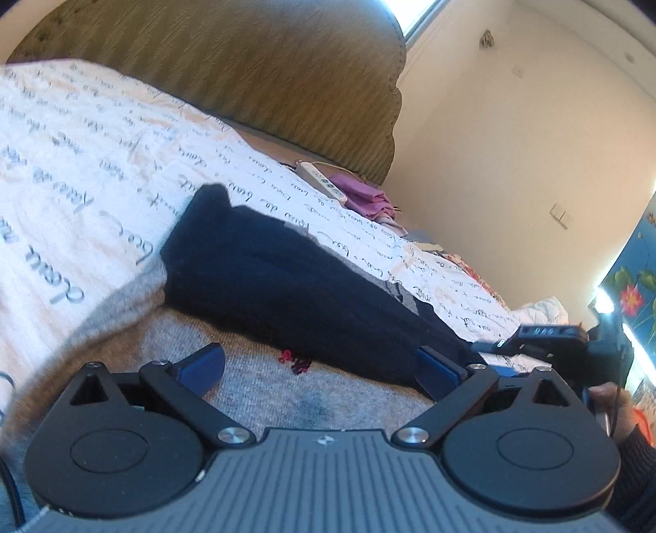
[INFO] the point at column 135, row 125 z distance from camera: 0.294 m
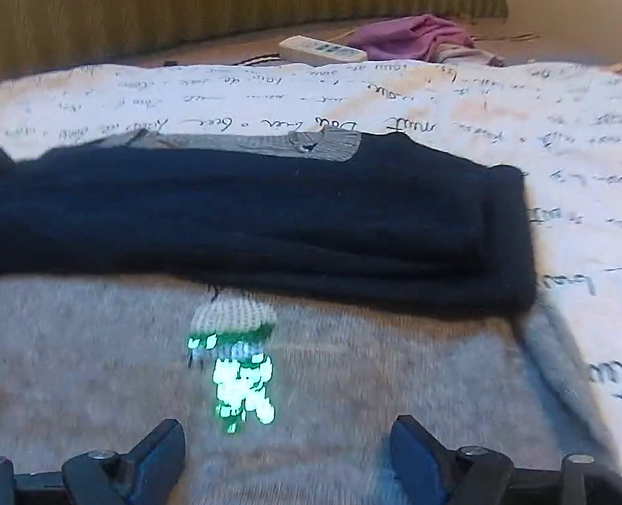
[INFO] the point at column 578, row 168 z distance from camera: 0.319 m
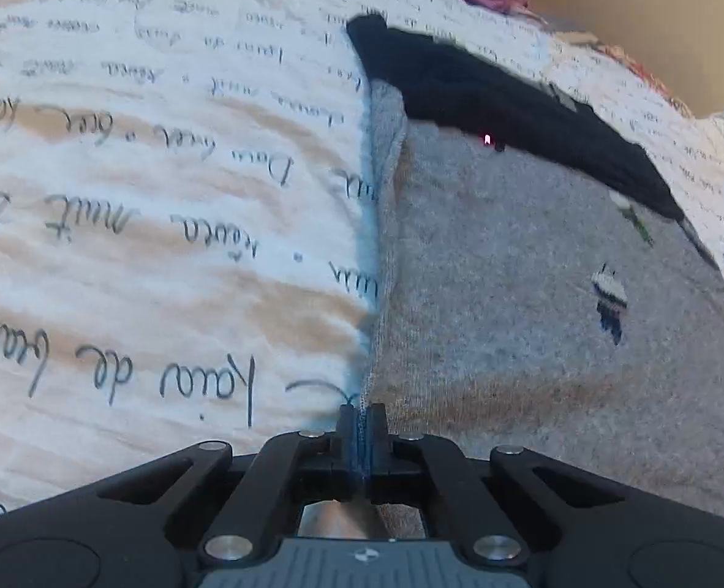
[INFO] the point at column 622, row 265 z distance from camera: 0.309 m
